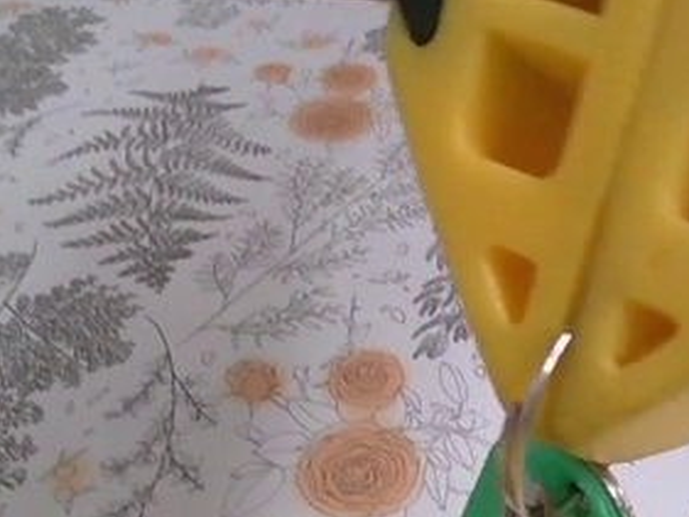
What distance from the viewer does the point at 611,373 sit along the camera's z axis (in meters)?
0.07

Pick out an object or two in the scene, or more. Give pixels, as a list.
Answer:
- keyring (518, 510)

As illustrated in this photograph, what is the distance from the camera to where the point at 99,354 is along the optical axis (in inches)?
13.96

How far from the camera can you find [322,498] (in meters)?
0.29

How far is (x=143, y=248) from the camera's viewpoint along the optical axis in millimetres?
402

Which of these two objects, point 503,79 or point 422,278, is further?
point 422,278

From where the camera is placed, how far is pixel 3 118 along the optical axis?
491 millimetres

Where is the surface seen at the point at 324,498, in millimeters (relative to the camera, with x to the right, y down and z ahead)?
(-6, 75, 295)

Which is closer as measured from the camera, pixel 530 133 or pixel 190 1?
pixel 530 133

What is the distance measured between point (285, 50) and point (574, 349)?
0.47 metres

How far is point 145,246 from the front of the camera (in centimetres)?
40.4

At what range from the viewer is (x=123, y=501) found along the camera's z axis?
0.30 m

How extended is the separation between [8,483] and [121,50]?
0.29m

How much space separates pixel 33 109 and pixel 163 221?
124 millimetres

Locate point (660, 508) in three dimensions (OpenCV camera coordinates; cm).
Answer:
(9.7, 7.7, 27.9)

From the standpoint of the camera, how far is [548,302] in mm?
77

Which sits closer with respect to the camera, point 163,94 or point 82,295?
point 82,295
